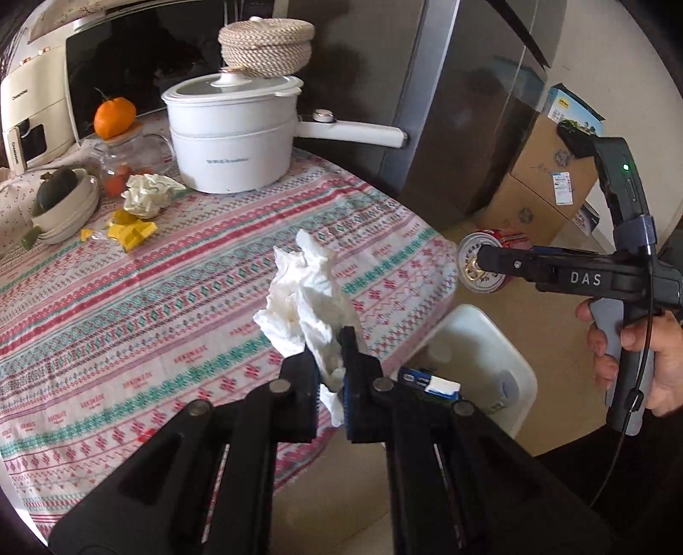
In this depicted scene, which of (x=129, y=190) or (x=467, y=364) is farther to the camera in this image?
(x=467, y=364)

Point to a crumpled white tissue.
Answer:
(305,299)

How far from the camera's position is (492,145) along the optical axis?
665 millimetres

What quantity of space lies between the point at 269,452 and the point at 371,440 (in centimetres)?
3.3

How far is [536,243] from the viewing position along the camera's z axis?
32.93 inches

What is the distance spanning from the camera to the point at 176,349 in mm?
235

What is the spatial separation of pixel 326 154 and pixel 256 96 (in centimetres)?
43.3

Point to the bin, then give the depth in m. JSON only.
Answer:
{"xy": [504, 342], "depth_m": 0.356}

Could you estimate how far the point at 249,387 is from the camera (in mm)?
227

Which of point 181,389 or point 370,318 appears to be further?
point 370,318

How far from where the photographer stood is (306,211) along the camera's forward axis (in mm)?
401

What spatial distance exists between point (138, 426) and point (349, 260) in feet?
1.063

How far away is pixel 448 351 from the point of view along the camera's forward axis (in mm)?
443

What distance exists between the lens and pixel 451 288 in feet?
1.109

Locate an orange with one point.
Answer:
(115, 118)

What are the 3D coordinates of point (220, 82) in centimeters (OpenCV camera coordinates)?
(-17.4, -29.6, 31.0)

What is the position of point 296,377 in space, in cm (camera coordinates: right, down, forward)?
(-1.1, 3.7, 8.3)

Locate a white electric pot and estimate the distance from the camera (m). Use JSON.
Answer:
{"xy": [233, 137], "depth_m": 0.314}

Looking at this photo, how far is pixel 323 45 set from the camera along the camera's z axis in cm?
50.4

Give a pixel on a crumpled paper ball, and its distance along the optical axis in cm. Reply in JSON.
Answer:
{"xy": [147, 194], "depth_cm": 30.8}

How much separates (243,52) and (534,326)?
3.646ft

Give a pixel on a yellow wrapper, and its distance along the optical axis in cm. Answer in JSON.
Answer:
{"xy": [130, 231], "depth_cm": 27.3}
